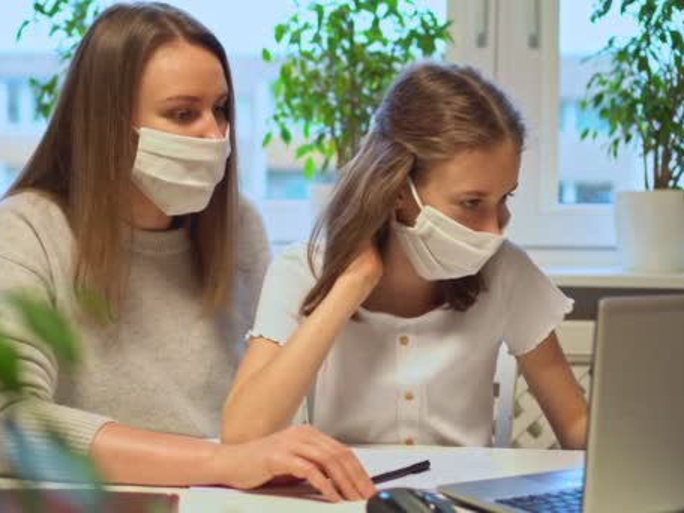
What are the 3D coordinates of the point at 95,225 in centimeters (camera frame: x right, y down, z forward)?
(-33, -4, 158)

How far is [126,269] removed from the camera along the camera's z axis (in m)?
1.67

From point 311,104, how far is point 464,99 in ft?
2.47

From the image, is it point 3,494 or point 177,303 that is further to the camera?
point 177,303

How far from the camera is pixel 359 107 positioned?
2.35 metres

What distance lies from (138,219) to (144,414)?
0.28m

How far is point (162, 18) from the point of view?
5.45 feet

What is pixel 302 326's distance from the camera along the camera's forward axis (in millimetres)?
1585

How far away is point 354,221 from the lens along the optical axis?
1.65 m

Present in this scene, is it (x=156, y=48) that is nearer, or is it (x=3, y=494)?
(x=3, y=494)

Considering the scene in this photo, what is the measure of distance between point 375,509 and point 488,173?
0.72 m

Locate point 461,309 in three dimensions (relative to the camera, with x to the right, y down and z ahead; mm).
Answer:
(175, 78, 1751)

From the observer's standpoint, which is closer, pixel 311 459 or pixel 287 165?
pixel 311 459

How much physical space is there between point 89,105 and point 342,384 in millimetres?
538

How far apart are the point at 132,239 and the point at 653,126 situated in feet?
3.81

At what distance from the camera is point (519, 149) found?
166 cm

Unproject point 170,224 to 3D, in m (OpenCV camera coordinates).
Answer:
(-0.25, -0.05, 1.74)

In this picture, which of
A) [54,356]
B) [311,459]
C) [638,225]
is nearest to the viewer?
[54,356]

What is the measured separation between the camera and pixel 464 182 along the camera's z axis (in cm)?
161

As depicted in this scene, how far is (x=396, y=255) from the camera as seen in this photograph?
1.73 metres

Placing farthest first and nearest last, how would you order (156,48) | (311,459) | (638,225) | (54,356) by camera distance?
1. (638,225)
2. (156,48)
3. (311,459)
4. (54,356)

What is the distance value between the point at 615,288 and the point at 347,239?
0.94m

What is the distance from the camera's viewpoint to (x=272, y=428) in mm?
1527
